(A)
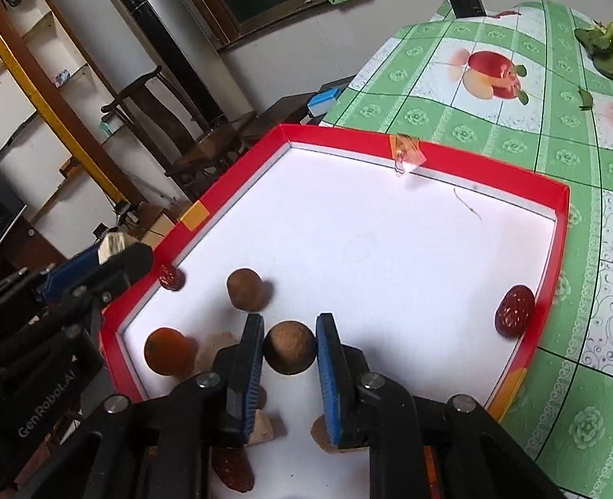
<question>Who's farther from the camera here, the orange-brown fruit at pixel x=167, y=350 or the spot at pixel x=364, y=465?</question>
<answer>the orange-brown fruit at pixel x=167, y=350</answer>
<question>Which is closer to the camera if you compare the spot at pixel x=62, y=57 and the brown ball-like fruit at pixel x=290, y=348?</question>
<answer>the brown ball-like fruit at pixel x=290, y=348</answer>
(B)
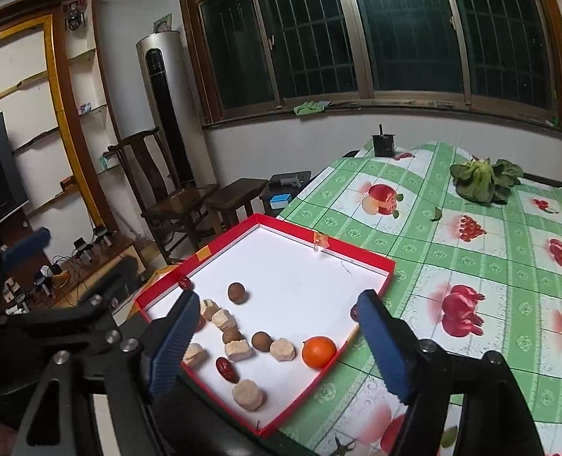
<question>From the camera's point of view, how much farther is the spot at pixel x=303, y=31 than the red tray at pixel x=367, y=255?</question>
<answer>103.5 cm</answer>
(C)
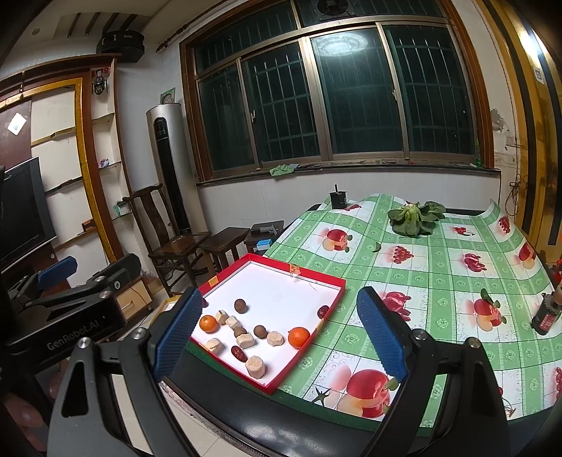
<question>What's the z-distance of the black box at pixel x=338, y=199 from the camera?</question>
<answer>73.6 cm</answer>
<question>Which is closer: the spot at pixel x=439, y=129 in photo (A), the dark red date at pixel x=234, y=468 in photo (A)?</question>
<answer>the dark red date at pixel x=234, y=468 in photo (A)</answer>
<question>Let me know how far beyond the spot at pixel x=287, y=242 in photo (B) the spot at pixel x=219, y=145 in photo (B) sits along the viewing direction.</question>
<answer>162.9 cm</answer>
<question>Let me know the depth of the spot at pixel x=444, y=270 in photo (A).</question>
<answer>15.5 cm</answer>
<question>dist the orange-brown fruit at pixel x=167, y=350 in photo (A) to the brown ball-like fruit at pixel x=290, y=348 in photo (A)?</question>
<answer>9.9 cm</answer>
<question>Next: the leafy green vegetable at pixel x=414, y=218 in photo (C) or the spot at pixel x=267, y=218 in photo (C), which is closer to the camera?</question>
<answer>the leafy green vegetable at pixel x=414, y=218 in photo (C)</answer>
